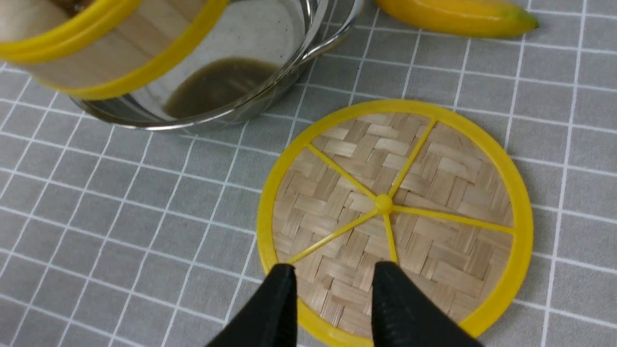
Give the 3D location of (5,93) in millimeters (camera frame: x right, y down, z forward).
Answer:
(-387, -109, 542)

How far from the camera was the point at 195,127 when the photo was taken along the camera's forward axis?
15.37 inches

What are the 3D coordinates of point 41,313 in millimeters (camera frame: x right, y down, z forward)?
(-265, 127, 421)

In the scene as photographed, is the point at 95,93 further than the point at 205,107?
No

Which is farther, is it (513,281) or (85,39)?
(513,281)

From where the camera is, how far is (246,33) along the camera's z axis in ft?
1.615

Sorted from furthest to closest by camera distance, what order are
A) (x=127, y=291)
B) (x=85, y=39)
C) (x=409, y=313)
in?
(x=127, y=291)
(x=85, y=39)
(x=409, y=313)

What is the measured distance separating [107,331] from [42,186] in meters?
0.186

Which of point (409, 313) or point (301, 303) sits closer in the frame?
point (409, 313)

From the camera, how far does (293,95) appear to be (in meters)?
0.452

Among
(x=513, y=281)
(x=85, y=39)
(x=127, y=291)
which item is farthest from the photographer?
(x=127, y=291)

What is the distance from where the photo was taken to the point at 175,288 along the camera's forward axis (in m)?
0.403

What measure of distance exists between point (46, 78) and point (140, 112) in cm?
15.0

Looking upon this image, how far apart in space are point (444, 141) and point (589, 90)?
13.9 centimetres

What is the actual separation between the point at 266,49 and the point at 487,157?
0.841ft

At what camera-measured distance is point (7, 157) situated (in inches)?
19.79

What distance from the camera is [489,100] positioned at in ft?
1.327

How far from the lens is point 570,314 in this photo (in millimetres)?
327

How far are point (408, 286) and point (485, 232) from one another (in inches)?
10.45

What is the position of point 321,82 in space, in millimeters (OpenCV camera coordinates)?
(4, -103, 451)

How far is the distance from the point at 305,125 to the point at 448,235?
17.8 cm

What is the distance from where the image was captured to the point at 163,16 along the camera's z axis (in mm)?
280

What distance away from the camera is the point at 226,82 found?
47.1cm
